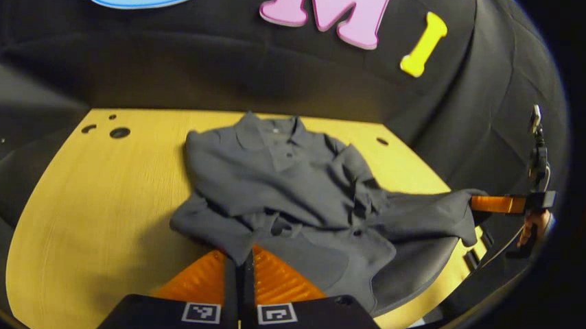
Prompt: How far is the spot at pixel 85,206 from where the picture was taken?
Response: 22.2 cm.

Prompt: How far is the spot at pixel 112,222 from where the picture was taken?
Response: 22.9 cm.

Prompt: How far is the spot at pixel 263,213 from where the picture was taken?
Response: 31.8 cm.

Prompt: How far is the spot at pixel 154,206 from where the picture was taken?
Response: 28.4 cm.

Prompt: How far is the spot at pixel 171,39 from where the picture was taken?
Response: 34.0 cm.

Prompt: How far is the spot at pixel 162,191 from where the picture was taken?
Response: 31.1 cm.

